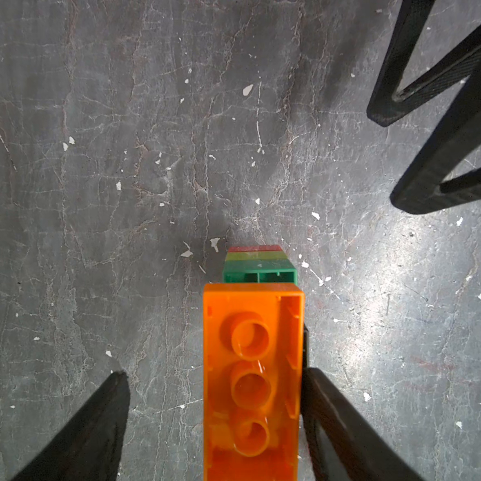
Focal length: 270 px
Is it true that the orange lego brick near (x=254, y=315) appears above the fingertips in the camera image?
Yes.
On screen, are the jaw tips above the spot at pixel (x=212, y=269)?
No.
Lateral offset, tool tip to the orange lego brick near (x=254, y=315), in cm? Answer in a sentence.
With respect to the gripper tips, the lateral displacement of the orange lego brick near (x=254, y=315) is 1.3 centimeters right.
